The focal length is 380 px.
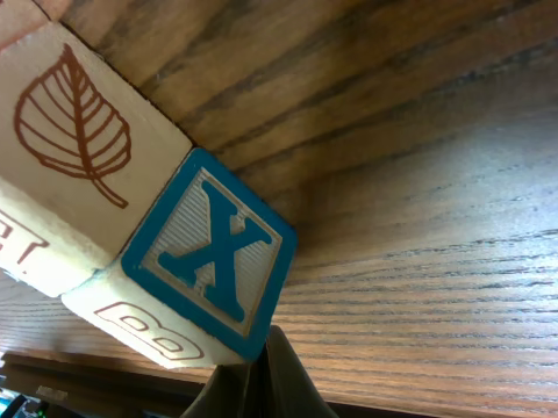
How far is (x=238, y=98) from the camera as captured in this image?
2.47 inches

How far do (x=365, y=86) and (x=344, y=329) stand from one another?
0.249ft

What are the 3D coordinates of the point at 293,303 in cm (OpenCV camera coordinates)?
(0.4, 2.7, 10.8)

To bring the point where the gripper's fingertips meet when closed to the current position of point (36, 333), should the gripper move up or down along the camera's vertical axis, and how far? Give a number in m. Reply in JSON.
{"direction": "down", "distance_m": 0.050}

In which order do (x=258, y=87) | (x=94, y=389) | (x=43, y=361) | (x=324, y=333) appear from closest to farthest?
(x=258, y=87), (x=324, y=333), (x=94, y=389), (x=43, y=361)

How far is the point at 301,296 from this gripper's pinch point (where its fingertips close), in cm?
1.8

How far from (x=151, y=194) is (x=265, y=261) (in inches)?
1.04

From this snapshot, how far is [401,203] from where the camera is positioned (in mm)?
69

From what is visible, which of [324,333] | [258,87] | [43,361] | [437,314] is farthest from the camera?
[43,361]

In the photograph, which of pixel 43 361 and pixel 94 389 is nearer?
pixel 94 389

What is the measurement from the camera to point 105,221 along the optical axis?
0.187 feet

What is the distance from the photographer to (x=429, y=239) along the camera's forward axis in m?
0.074

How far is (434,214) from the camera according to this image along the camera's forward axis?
0.226 ft

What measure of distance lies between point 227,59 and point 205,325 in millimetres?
44

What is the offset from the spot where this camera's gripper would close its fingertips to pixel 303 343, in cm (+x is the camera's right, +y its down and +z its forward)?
(1.4, 1.0, 3.1)

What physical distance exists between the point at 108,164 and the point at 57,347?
0.258 metres

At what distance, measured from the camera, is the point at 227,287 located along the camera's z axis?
0.069m

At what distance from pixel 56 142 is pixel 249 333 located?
0.150 feet

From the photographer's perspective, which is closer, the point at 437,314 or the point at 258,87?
the point at 258,87

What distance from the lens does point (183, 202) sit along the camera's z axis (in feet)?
0.218

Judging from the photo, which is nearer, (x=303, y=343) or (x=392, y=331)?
(x=392, y=331)

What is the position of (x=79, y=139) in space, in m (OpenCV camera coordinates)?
(-0.031, -0.011, 0.057)

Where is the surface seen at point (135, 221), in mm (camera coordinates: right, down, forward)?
(-23, 2, 60)

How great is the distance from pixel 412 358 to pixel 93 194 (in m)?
0.097

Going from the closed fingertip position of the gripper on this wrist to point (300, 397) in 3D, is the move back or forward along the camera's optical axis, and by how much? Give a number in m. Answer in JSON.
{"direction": "back", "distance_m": 0.035}

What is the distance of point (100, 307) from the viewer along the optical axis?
65 mm

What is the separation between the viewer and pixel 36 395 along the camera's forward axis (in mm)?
276
